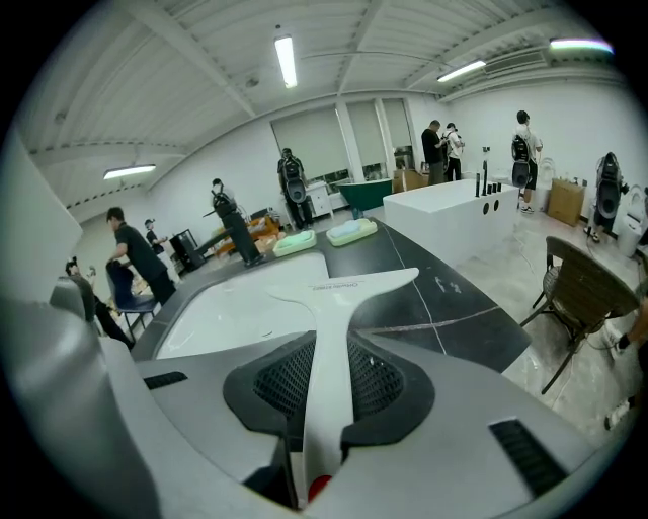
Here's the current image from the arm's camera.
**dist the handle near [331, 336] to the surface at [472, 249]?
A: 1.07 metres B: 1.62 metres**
B

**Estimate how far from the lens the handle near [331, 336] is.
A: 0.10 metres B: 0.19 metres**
A

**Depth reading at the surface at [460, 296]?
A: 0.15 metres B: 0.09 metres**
A

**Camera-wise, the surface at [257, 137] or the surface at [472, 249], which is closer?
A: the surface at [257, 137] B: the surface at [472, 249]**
B

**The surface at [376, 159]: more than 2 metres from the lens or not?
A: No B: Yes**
B

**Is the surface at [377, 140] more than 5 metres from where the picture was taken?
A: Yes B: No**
B

